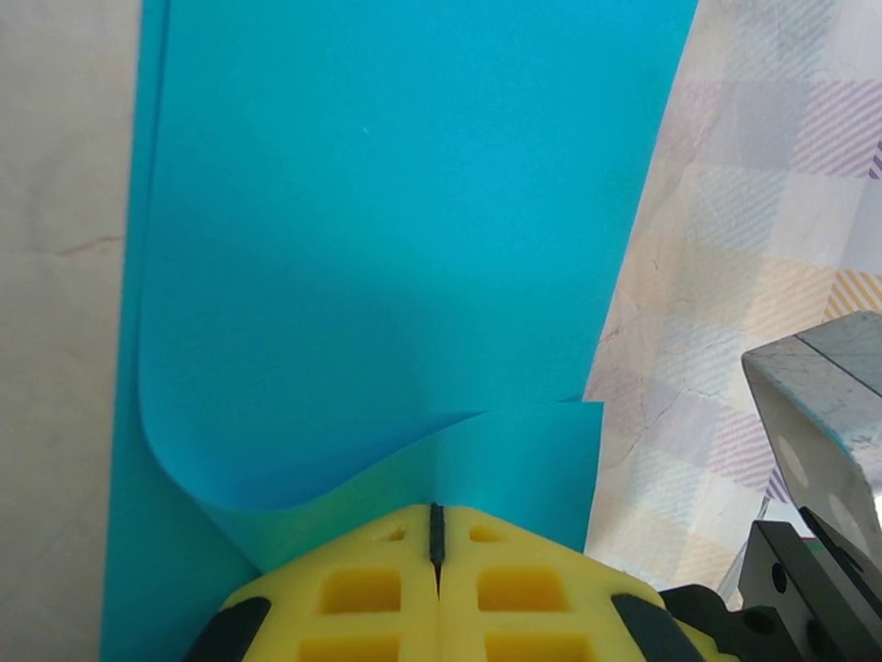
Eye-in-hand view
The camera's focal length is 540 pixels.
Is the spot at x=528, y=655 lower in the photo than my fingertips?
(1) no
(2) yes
2
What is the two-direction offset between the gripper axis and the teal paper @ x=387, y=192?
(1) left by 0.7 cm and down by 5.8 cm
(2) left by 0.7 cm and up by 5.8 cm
2
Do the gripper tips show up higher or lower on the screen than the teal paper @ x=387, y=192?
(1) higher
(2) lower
2
